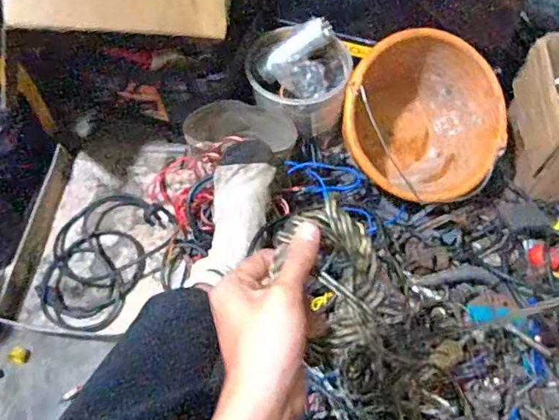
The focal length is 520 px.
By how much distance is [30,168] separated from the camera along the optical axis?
2.750 ft

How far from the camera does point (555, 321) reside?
2.430 ft

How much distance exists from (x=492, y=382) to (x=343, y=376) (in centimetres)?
19.2

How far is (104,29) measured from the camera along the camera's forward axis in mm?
643

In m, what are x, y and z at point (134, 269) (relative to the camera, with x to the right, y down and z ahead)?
(-0.226, 0.091, 0.828)

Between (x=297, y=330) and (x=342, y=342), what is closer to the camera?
(x=297, y=330)

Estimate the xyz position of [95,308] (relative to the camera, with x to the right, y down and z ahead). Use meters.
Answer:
(-0.277, 0.146, 0.807)

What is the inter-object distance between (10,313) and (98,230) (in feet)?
0.56

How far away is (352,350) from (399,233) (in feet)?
0.64

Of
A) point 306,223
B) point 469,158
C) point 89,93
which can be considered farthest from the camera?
point 89,93

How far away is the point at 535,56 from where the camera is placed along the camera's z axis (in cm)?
76.6

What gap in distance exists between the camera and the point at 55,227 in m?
0.89

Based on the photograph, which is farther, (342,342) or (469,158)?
(469,158)

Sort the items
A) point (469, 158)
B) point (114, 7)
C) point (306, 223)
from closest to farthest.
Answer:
point (306, 223) → point (114, 7) → point (469, 158)

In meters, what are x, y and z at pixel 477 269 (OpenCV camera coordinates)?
(0.283, 0.083, 0.751)

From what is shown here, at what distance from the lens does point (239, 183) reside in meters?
0.73

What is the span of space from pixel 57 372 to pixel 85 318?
0.08 m

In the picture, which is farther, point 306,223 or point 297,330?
point 306,223

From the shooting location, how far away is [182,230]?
0.83m

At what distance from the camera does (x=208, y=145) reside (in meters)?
0.80

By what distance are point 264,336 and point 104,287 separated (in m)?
0.56

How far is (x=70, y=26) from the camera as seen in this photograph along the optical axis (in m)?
0.62

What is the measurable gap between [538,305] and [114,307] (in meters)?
0.62
